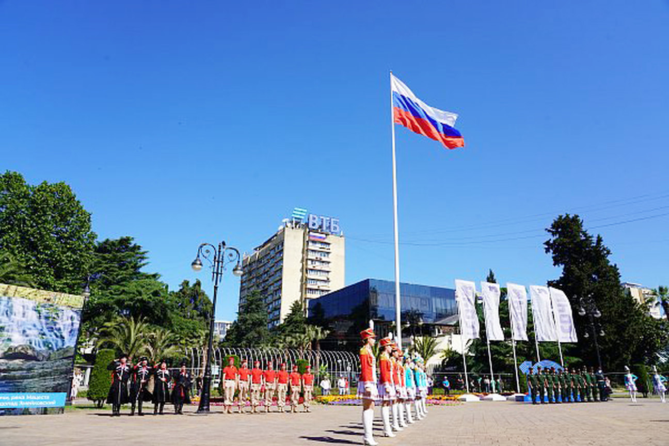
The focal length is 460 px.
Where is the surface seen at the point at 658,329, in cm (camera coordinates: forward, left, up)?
(4906, -3477, -1139)

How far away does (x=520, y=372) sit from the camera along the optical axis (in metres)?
43.1

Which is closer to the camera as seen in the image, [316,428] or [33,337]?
[316,428]

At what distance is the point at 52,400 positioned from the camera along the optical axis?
17.0 meters

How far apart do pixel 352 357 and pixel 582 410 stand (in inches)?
665

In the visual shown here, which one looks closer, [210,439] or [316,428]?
[210,439]

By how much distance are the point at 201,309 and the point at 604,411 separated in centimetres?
6920

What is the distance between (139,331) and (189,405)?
50.7ft

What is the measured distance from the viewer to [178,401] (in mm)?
17812

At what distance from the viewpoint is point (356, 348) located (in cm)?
7231

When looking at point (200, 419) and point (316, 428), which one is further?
point (200, 419)

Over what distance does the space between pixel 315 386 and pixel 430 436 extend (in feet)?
91.8

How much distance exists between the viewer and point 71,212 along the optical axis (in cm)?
3819

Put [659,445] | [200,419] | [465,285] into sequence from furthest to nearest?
1. [465,285]
2. [200,419]
3. [659,445]

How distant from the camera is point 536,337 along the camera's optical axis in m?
35.1

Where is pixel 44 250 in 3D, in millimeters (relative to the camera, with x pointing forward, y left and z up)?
(35812, 22751, -2164)

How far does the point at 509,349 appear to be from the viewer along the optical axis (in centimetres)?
4856

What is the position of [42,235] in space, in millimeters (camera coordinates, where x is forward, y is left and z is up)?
(35906, 22932, -994)

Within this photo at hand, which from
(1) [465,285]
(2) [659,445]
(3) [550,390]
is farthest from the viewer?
(1) [465,285]

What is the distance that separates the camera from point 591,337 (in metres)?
48.0

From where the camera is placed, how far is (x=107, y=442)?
8.50m

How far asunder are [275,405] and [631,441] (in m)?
18.0

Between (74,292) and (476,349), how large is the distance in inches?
1610
